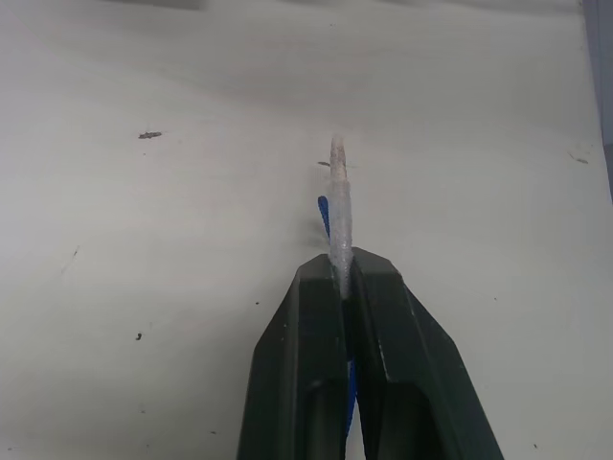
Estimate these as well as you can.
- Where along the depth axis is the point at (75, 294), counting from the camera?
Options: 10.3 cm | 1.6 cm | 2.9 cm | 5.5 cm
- 10.3 cm
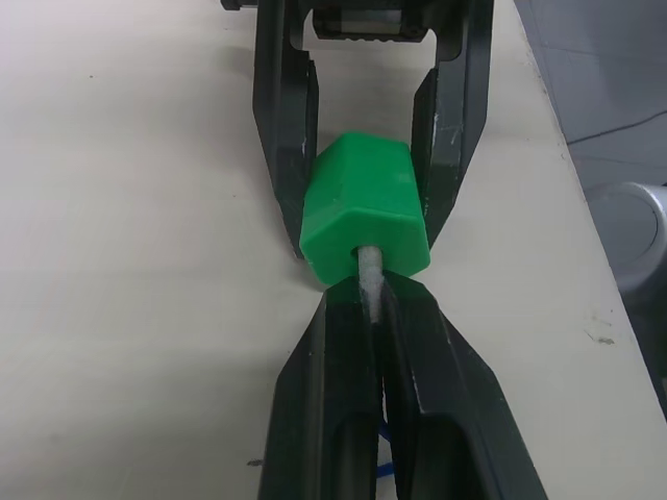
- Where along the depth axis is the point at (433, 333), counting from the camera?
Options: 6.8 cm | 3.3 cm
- 6.8 cm
